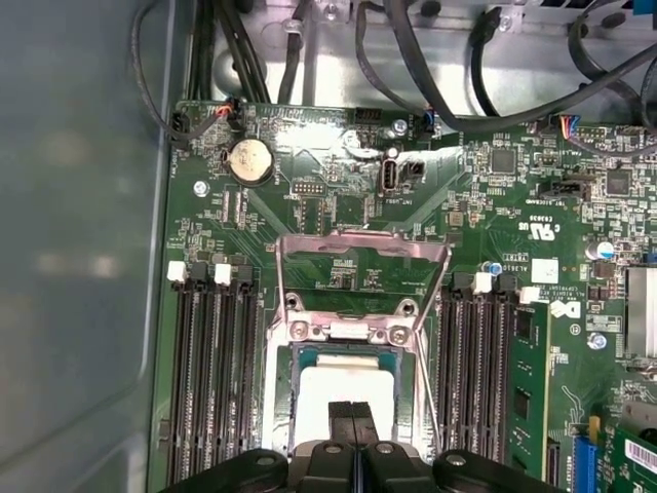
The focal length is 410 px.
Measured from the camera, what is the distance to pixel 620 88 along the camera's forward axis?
0.20 metres

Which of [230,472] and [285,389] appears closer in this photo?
[230,472]

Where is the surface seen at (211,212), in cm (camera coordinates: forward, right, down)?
(19.6, -5.5, -1.9)

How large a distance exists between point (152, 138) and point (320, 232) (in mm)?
87

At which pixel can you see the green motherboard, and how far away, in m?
(309,165), 0.198 m

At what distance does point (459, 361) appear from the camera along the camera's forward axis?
0.19 m

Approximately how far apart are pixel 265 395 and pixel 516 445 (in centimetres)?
11.5

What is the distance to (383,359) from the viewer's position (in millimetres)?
188

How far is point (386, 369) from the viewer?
188 mm

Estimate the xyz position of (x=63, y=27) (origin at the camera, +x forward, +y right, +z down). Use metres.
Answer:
(0.116, -0.076, -0.064)

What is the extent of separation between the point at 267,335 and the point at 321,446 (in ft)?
0.29

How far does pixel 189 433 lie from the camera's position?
18.8 centimetres

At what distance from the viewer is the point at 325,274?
19.5cm

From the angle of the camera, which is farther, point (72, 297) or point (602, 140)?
point (602, 140)

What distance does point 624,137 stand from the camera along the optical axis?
0.20 m

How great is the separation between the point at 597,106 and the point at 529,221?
78mm

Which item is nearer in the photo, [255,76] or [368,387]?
[368,387]

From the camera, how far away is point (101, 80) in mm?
138

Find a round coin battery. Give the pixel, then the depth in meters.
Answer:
(247, 160), 0.192 meters
